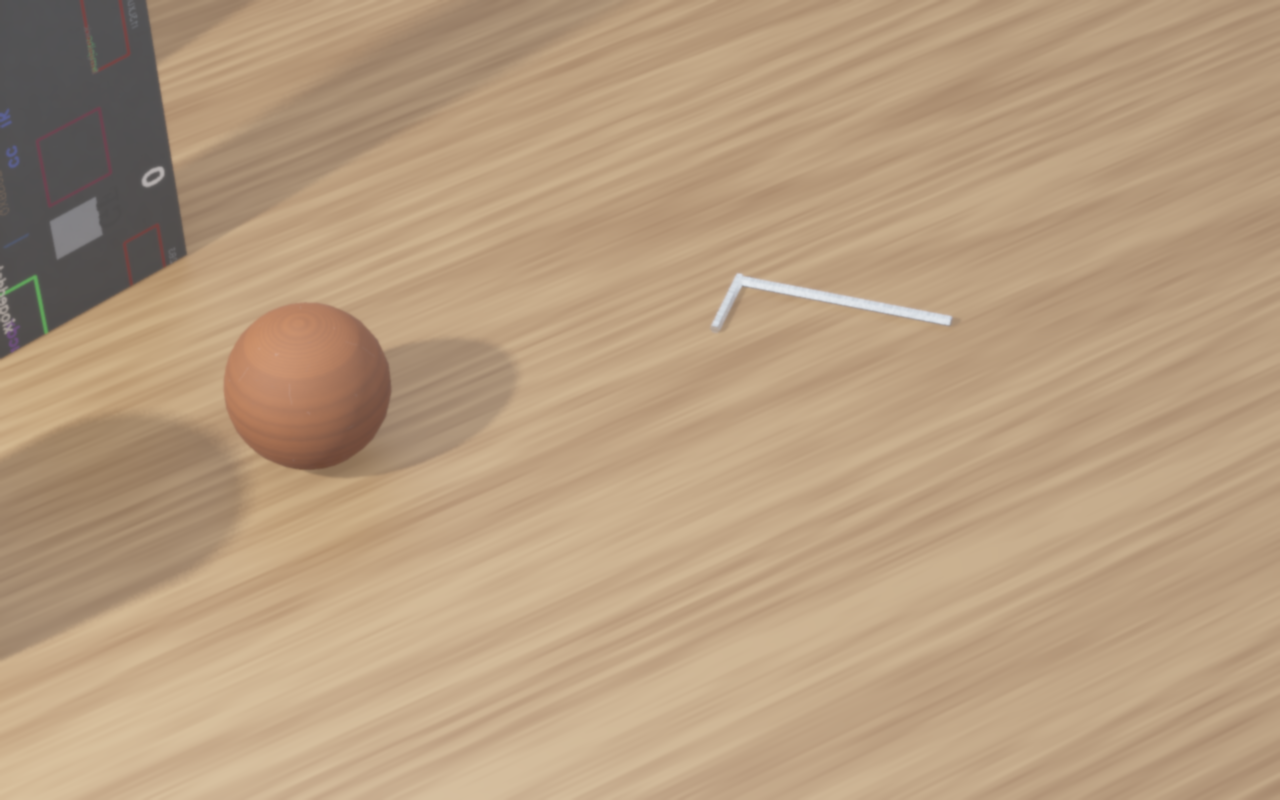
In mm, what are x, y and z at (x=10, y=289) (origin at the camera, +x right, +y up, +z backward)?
(-221, 39, -1266)

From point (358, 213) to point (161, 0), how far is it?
0.533 ft

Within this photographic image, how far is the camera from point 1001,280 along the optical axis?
1.292 meters

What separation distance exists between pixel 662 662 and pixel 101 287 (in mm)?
273

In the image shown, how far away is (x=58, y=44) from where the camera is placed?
122.3 centimetres

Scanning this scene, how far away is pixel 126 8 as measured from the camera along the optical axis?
123.6 centimetres

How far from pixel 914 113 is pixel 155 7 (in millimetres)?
308

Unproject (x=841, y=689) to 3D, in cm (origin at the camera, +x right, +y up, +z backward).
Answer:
(6.4, -9.2, -114.8)

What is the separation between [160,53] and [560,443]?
28.0 cm

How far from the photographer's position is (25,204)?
4.101 feet

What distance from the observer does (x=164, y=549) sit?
1.206m

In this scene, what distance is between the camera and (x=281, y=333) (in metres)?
1.200

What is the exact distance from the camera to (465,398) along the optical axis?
4.121ft

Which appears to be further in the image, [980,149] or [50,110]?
[980,149]

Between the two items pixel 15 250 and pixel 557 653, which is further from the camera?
pixel 15 250

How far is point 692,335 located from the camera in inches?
50.24

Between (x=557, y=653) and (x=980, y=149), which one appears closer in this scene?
(x=557, y=653)

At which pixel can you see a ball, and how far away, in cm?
[307, 386], 119.3 cm
